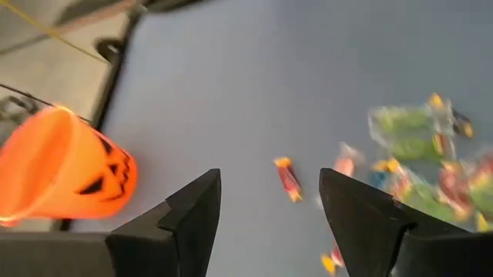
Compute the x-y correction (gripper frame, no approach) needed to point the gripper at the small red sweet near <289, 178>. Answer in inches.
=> You'd move 1.4 inches right and 3.3 inches down.
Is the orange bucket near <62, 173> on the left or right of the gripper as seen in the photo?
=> Left, I think.
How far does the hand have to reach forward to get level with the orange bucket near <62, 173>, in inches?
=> Still 5.7 inches.
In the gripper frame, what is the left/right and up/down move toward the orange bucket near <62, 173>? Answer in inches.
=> The gripper should go 8.4 inches left and 2.8 inches down.
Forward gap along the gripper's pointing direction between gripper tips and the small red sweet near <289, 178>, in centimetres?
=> 15.8 centimetres.
